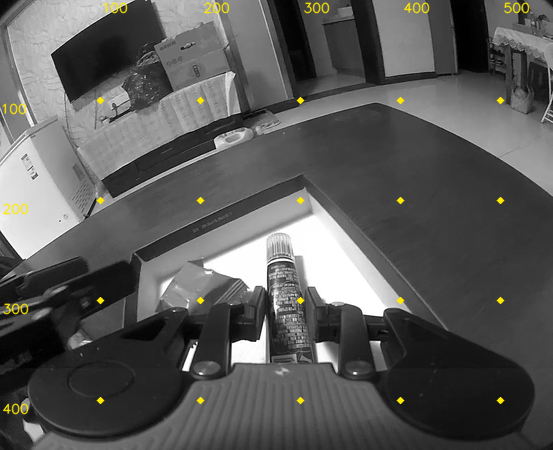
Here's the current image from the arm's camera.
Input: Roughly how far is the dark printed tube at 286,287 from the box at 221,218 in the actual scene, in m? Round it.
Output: 0.1 m
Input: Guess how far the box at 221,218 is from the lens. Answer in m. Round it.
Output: 0.2 m
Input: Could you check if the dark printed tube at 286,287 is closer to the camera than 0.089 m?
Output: No
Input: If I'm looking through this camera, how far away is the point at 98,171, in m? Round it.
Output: 1.6 m
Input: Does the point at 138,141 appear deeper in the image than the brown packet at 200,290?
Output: Yes
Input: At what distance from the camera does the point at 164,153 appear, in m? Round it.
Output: 1.7 m
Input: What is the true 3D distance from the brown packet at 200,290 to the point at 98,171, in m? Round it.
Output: 2.0 m
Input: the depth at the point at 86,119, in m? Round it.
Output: 1.6 m
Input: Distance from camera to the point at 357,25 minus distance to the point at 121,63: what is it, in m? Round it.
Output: 0.5 m
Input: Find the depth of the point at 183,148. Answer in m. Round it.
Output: 1.7 m
